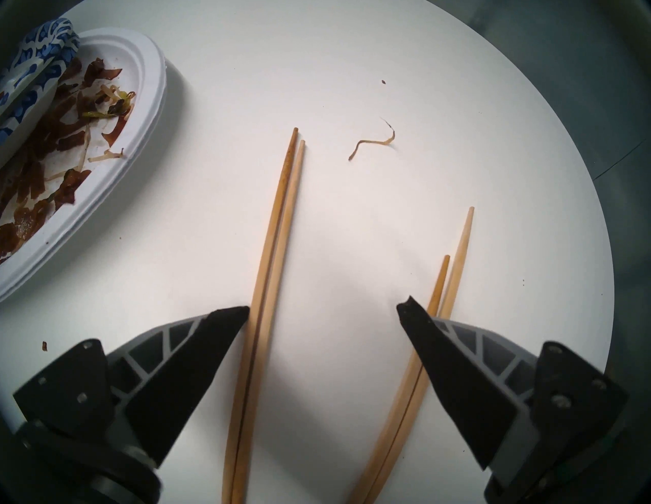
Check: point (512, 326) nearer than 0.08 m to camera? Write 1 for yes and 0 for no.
0

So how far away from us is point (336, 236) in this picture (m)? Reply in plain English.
From where the picture was taken, point (336, 236) is about 0.153 m away.

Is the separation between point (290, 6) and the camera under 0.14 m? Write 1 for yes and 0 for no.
0

